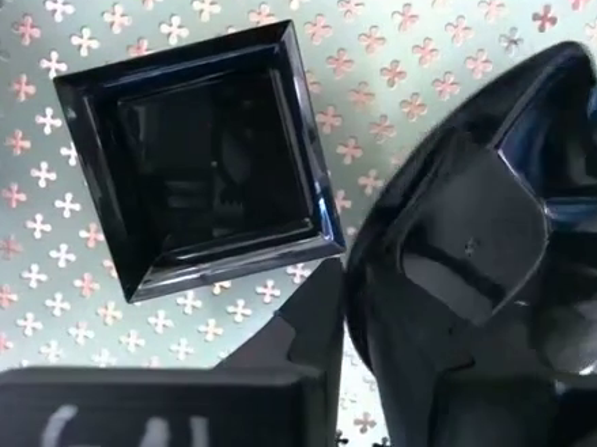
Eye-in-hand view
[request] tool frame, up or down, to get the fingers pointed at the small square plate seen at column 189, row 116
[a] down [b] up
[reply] [b]
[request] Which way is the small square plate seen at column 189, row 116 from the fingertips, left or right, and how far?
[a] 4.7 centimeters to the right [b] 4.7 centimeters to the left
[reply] [b]
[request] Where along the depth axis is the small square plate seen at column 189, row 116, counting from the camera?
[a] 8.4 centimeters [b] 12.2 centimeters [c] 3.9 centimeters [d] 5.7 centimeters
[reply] [b]
